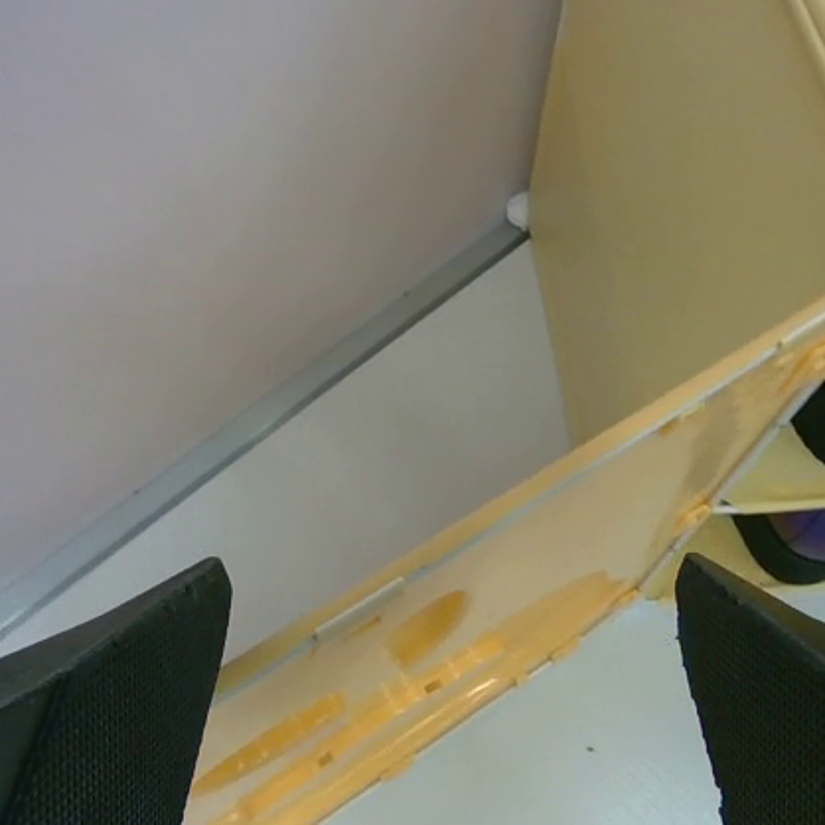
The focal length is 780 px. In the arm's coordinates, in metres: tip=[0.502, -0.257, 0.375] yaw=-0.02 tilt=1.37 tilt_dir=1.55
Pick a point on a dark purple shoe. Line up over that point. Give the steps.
Dark purple shoe: pixel (802, 547)
Where the gripper would land: (439, 785)
Error right in the image ≈ 0.227 m
Error up in the image ≈ 0.135 m
Image right, in the arm's axes = (cos(yaw), sin(yaw)) = (cos(-0.02), sin(-0.02)) = (1.000, -0.020)
Image up, in the arm's axes = (-sin(yaw), cos(yaw)) = (0.020, 1.000)
Move = error right × image right + error up × image up = 0.227 × (1.000, -0.020) + 0.135 × (0.020, 1.000) = (0.230, 0.130) m
Target = tip + move = (0.502, -0.257) + (0.230, 0.130) = (0.732, -0.127) m
Length of the move = √(0.230² + 0.130²) = 0.264 m
Lined up before the move (within 0.02 m)? 0.264 ≥ 0.02, so no
